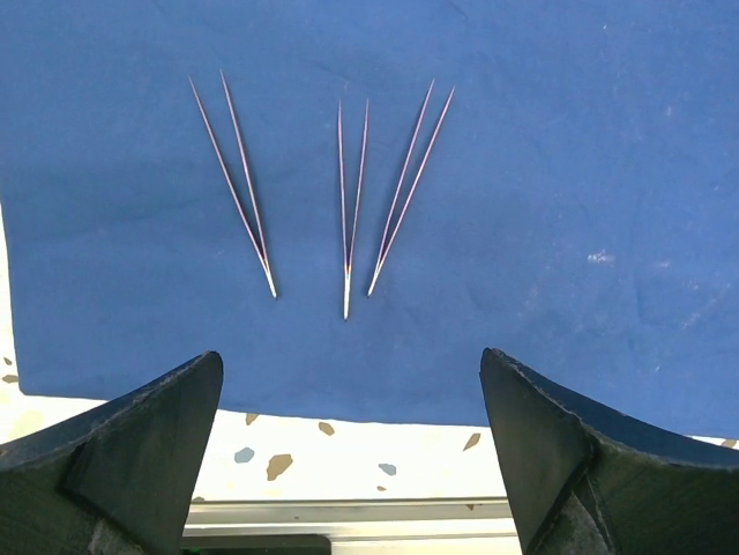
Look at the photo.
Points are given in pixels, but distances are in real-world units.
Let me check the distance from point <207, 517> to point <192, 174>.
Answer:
24.7cm.
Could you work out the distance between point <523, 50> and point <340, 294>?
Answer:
18.0cm.
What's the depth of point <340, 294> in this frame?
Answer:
28.5cm.
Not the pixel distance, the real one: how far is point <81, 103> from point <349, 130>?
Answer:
14.7cm.
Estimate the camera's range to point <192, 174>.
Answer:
25.8cm.
